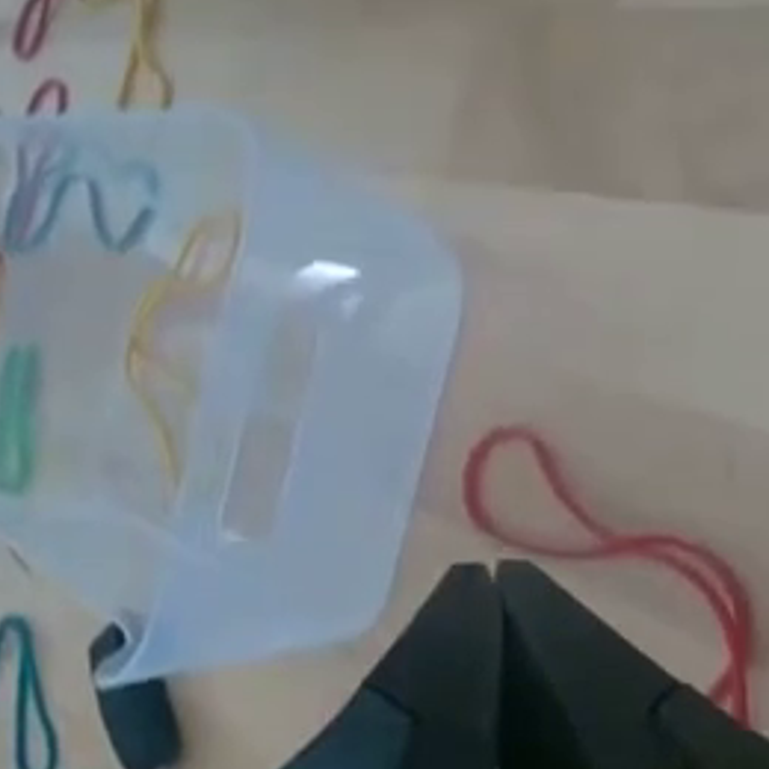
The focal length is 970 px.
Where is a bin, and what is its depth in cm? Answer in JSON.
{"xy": [261, 459], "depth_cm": 32.1}
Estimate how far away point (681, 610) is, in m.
0.21
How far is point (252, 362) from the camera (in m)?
0.33
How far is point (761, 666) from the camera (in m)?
0.20
